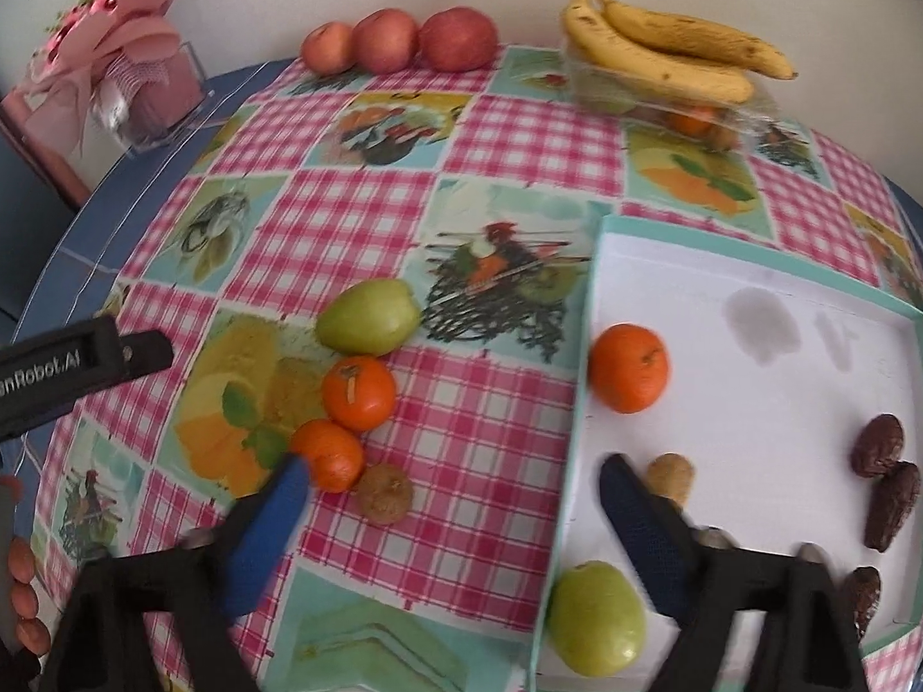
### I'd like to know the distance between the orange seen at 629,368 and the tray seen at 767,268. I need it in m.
0.131 meters

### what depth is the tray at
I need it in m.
0.175 meters

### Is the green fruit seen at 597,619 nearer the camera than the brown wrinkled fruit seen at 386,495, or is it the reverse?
The green fruit

